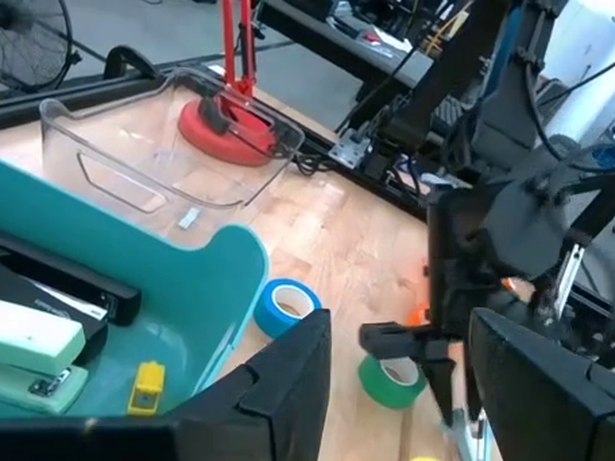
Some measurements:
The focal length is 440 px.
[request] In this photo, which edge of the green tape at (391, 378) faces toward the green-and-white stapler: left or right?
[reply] Left.
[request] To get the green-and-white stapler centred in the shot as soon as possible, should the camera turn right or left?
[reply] Left.
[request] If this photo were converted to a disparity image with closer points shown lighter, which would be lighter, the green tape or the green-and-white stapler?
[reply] The green-and-white stapler.
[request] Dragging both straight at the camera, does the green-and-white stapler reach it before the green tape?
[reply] Yes.
